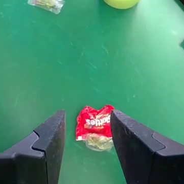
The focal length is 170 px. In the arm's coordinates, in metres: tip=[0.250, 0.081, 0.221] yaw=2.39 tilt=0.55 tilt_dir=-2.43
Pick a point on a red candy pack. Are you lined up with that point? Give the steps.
Red candy pack: at (93, 123)
Where the gripper would land: (73, 121)
Offset right in the picture ≈ 0.039 m
Offset up in the picture ≈ -0.005 m
Picture right, in the arm's axes = (cos(yaw), sin(yaw)) = (cos(2.39), sin(2.39)) = (-0.731, 0.683)
Picture up, in the arm's axes = (-sin(yaw), cos(yaw)) = (-0.683, -0.731)
Move = offset right · picture right + offset up · picture up = 0.039 · (-0.731, 0.683) + (-0.005) · (-0.683, -0.731) = (-0.025, 0.030) m
Goal = tip + move = (0.250, 0.081) + (-0.025, 0.030) = (0.225, 0.111) m
Distance to move = √((-0.025)² + 0.030²) = 0.039 m
Lined up (within 0.02 m)? 0.039 ≥ 0.02, so no
